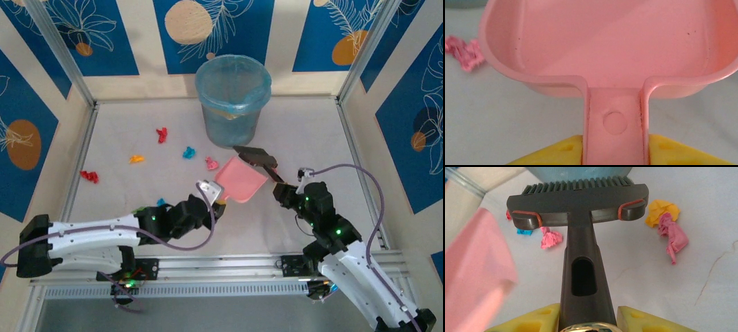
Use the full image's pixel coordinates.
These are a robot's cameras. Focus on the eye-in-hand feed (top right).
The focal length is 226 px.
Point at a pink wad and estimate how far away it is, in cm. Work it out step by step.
Location: (463, 51)
Edges: (455, 58), (475, 39)
Apparent size = √((475 − 455)² + (58 − 39)²) = 28 px
True size ≈ 3.4 cm
Depth = focal length × true size / apparent size = 226 × 3.4 / 28 = 27.4 cm
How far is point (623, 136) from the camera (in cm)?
8.7
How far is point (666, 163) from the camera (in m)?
0.070
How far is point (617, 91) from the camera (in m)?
0.094
